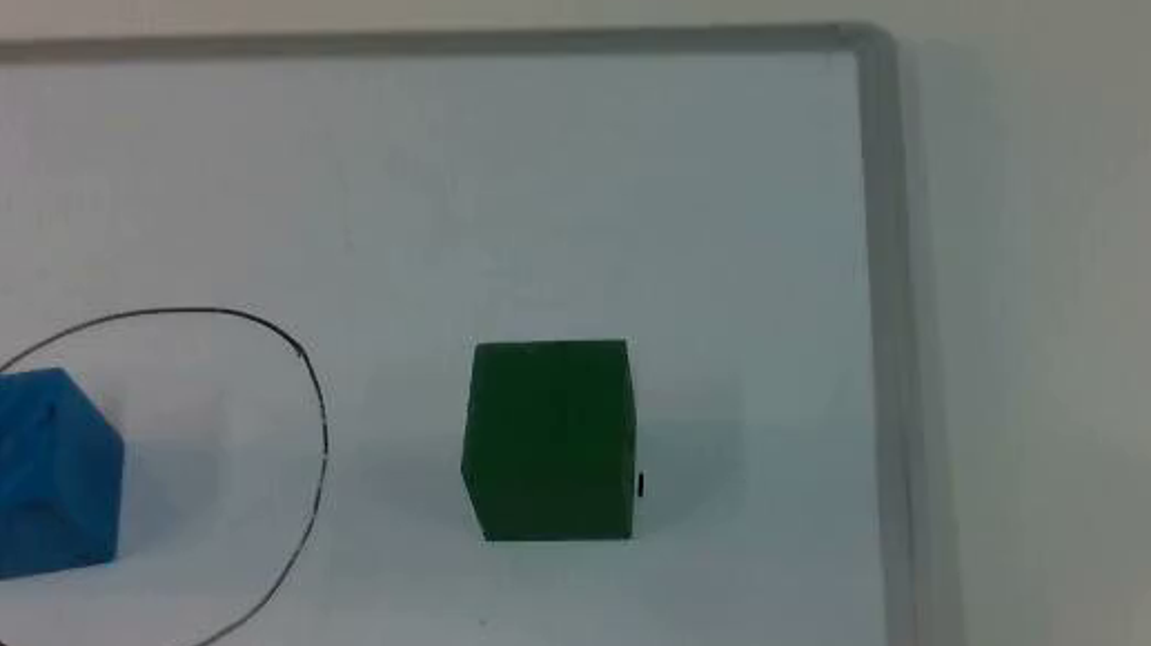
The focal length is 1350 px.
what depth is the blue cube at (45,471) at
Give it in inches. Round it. 16 in
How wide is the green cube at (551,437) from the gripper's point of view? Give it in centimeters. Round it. 5 cm
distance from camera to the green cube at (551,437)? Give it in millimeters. 412 mm
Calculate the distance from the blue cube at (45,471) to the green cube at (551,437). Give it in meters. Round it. 0.15 m
